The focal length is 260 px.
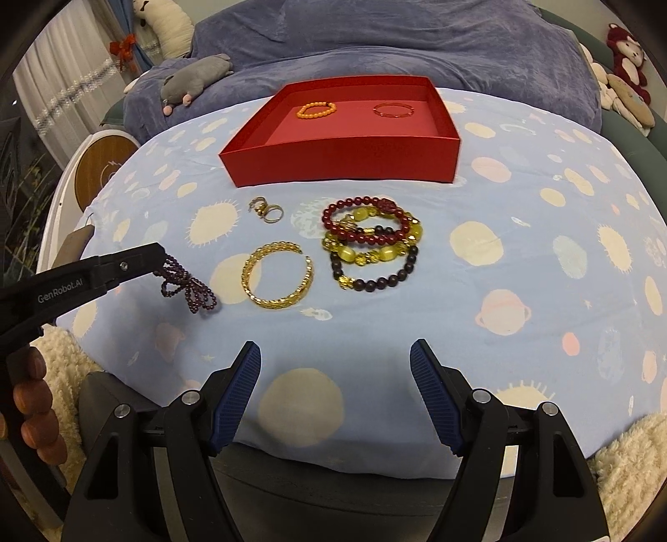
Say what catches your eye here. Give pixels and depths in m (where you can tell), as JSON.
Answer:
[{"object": "purple bead strand", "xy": [187, 287]}, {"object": "cloth", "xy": [520, 201], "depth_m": 0.199}]

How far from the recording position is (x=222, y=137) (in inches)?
14.70

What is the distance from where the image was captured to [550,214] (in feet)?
0.605

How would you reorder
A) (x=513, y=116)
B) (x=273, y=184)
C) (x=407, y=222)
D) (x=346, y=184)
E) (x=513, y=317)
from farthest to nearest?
(x=513, y=116), (x=273, y=184), (x=346, y=184), (x=407, y=222), (x=513, y=317)

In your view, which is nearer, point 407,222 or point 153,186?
point 407,222

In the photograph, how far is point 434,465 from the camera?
11.3 cm

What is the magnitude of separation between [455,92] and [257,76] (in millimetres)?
845

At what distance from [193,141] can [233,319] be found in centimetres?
42.5

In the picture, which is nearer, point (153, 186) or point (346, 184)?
point (346, 184)

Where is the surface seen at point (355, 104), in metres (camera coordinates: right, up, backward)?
(0.033, 0.289, -0.351)

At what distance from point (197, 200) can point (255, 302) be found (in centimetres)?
18.3

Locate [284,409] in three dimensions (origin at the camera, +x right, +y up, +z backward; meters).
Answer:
(-0.032, -0.080, -0.145)

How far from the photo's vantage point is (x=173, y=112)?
84.3 centimetres

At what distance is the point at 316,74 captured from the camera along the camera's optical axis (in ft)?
2.332

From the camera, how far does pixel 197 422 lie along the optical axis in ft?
0.215

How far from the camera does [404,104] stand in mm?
323

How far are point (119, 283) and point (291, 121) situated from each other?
1.131 ft

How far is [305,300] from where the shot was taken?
0.599 ft
